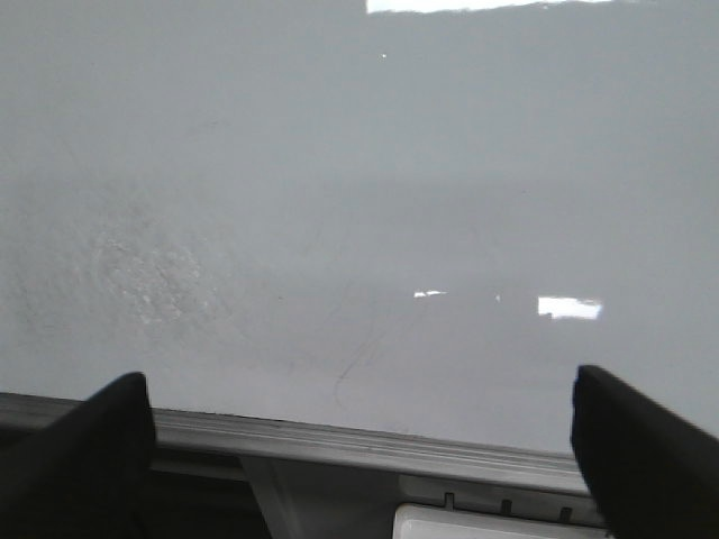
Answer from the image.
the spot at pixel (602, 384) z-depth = 10.5 cm
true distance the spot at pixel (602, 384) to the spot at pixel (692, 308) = 19.3 cm
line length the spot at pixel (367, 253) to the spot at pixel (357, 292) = 2.2 cm
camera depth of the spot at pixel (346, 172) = 29.6 cm
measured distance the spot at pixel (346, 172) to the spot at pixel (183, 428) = 17.3 cm
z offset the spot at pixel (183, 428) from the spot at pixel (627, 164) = 5.0 cm
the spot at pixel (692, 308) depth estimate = 26.3 cm
